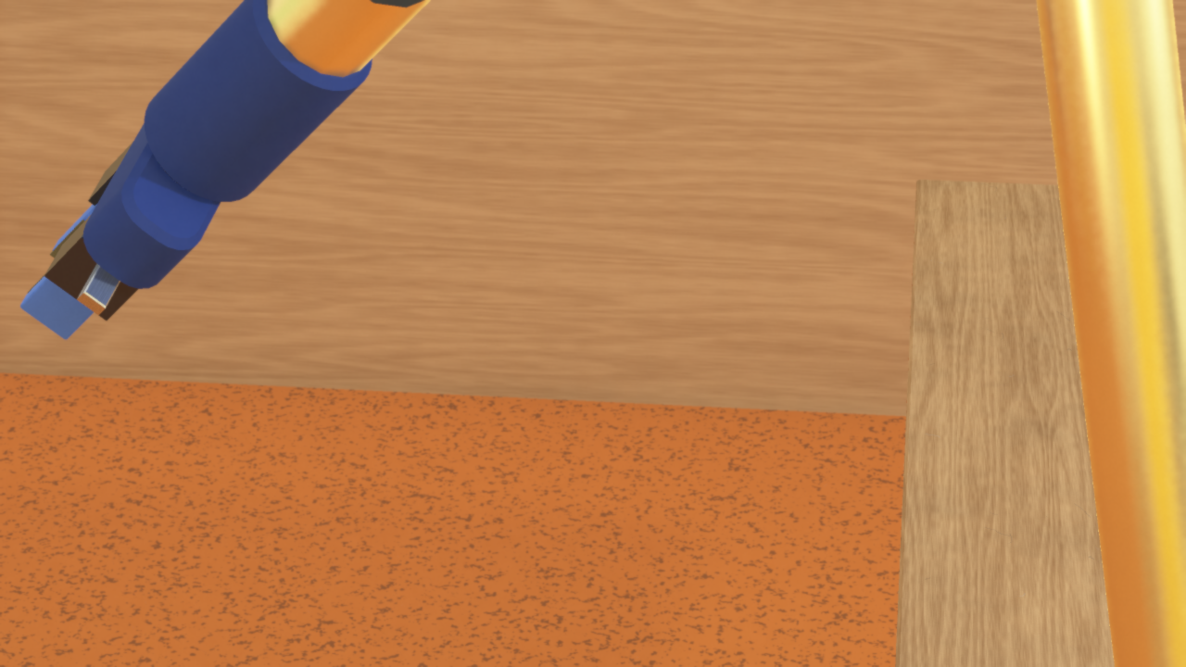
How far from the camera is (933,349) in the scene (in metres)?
1.817

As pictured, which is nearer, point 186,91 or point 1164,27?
point 1164,27

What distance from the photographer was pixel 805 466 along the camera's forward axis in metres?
3.807

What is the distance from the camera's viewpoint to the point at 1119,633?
0.936m

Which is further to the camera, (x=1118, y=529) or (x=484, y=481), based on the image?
(x=484, y=481)

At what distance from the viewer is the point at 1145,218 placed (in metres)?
0.885

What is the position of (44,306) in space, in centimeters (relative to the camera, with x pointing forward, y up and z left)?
(108.3, 1.0, 20.7)

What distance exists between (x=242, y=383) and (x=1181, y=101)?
326.0 cm

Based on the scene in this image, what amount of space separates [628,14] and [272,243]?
602 millimetres

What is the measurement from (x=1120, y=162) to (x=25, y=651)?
2579 mm

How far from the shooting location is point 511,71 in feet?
12.682

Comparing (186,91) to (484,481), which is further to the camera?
(484,481)

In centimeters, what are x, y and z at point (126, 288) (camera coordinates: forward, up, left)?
(105.1, 1.6, 17.1)

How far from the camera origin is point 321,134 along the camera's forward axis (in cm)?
392.8

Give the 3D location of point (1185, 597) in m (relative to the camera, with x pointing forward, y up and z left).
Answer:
(0.919, -0.085, -0.190)

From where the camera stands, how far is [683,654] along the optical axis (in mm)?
3293

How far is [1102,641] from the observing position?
1.435 meters

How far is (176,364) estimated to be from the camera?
407.3 cm

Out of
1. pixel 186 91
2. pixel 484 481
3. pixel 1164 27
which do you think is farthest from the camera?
pixel 484 481

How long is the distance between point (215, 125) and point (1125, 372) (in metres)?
0.326

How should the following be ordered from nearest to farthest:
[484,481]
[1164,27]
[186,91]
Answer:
[1164,27] → [186,91] → [484,481]

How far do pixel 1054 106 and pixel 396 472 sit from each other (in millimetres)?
2929

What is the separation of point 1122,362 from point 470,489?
112.42 inches
